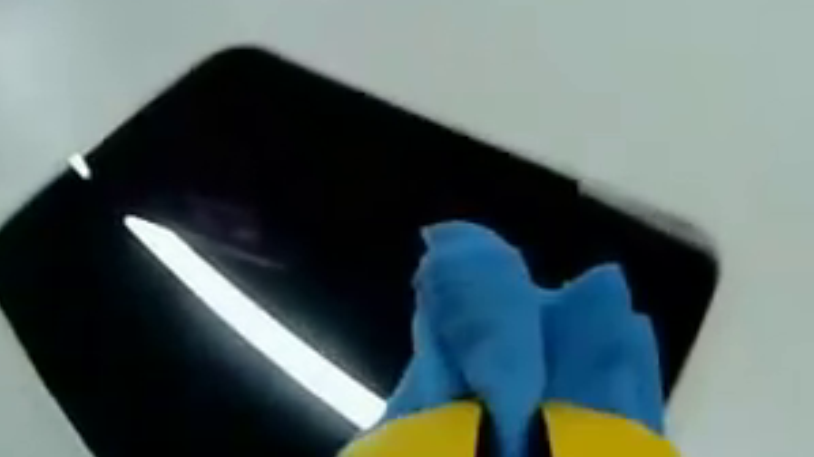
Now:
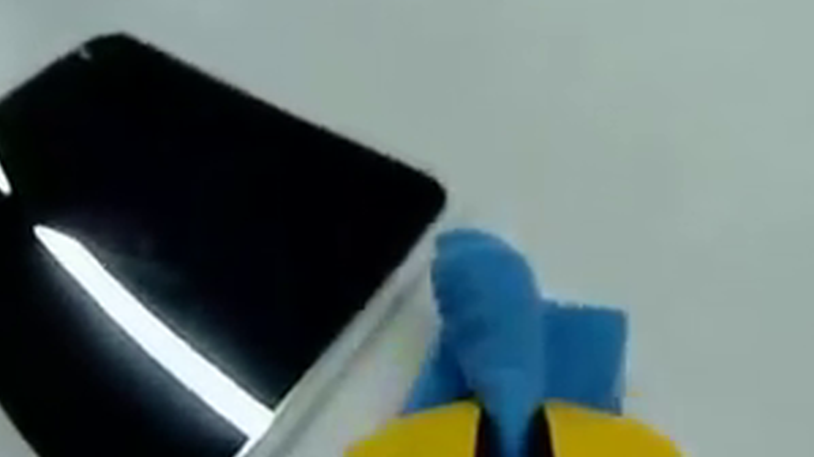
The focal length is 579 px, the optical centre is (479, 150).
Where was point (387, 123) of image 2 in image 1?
[588, 164]
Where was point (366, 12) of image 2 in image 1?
[523, 13]
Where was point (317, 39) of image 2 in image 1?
[474, 50]
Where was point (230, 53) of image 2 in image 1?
[371, 71]
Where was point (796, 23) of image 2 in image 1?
out of view
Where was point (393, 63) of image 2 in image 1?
[574, 81]
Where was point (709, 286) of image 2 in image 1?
out of view
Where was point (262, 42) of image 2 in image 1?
[408, 55]
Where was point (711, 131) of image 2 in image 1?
out of view
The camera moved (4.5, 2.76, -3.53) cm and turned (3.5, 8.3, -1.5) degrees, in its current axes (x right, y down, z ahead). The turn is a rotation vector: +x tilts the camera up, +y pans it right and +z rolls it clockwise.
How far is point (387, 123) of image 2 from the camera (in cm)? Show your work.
In image 1: (588, 164)
Lens distortion: small
Corrected for the turn = (588, 164) rotated by (-3.5, -8.3, 1.5) degrees = (502, 201)
Disparity in x = 502 - 387 = 115 px
Pixels from centre = 502 - 479 = 23 px
Depth = (focal length * move right - pixels from centre * move ahead) / disparity = (579 * 4.5 - 23 * (-3.53)) / 115 = (2605.5 - (-81.19)) / 115 = 2686.69 / 115 = 23.4 cm
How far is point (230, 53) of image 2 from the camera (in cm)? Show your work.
In image 1: (371, 71)
Lens distortion: too large to triangulate
Estimated depth ~ 26.2 cm
